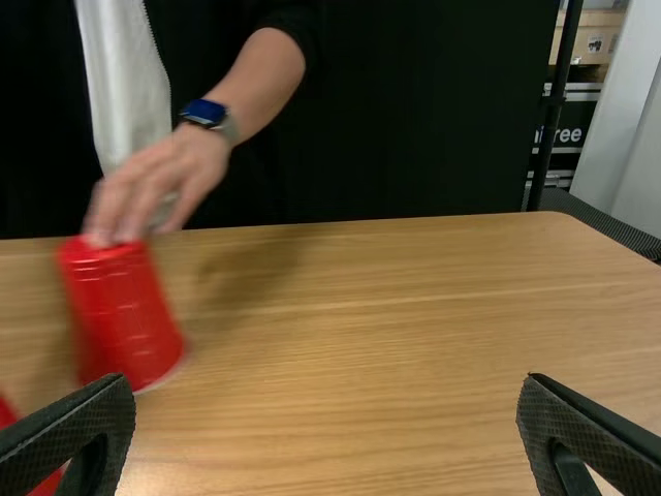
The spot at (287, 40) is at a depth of 51.1 centimeters.
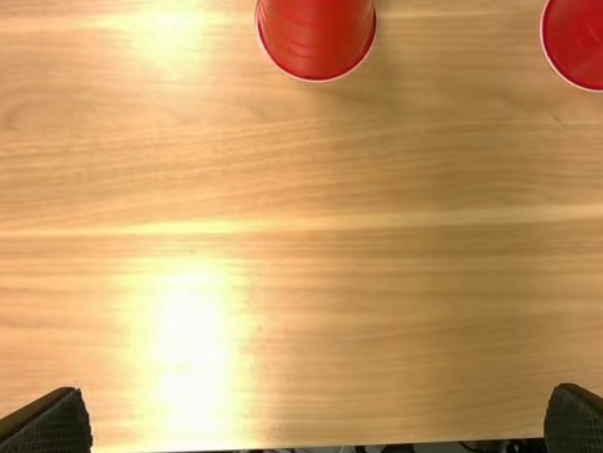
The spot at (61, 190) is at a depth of 38.5 centimeters.
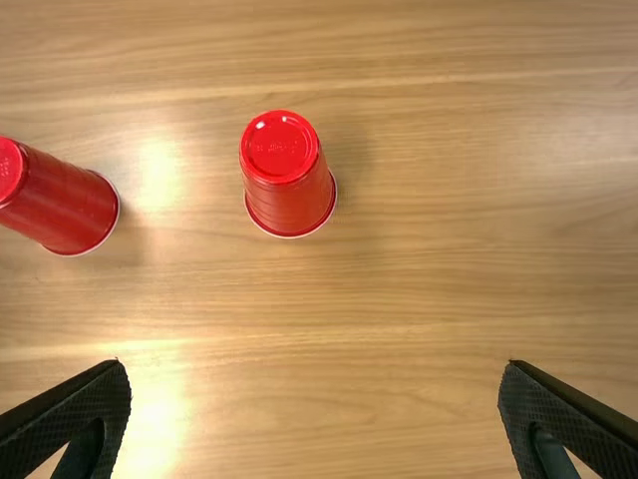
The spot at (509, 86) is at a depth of 42.9 centimeters.
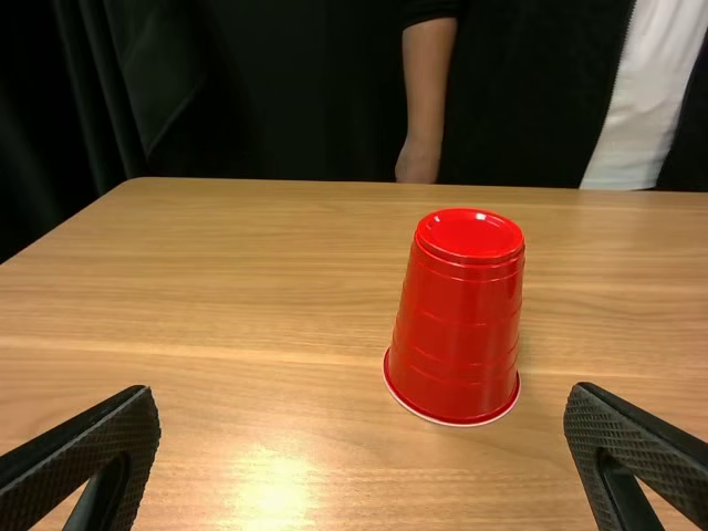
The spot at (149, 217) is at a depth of 52.5 centimeters.
